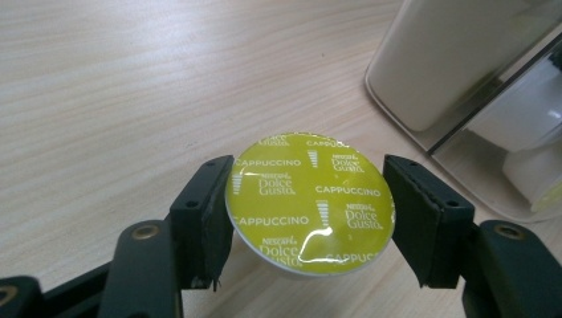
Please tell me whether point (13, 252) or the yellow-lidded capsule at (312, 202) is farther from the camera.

Point (13, 252)

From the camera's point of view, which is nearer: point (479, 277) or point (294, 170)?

Point (479, 277)

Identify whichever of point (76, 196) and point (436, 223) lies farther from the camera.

Point (76, 196)

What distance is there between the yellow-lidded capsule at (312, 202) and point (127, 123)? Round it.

12 cm

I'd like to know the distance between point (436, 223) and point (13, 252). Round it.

15 cm

